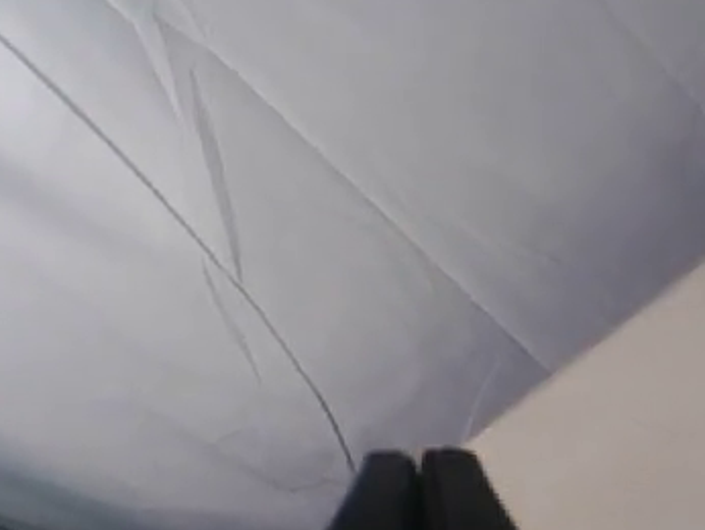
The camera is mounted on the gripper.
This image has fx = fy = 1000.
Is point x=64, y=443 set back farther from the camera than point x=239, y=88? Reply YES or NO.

YES.

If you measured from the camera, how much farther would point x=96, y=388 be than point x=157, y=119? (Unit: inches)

5.5 inches.

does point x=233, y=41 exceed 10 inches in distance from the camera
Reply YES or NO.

YES.

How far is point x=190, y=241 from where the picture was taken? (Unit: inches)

34.3 inches.

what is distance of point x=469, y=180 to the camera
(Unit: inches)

31.3 inches.

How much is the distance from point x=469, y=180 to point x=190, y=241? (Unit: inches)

9.8 inches.

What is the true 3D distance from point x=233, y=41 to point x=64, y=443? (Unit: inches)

17.6 inches.

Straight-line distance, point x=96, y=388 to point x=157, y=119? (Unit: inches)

11.1 inches.

